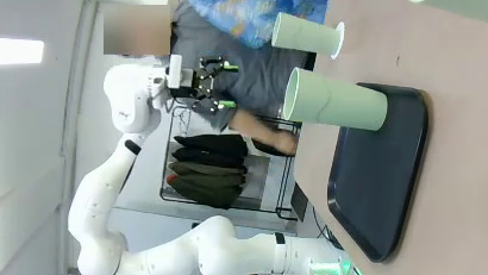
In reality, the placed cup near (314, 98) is 0.07 m wide.
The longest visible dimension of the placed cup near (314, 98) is 0.17 m.
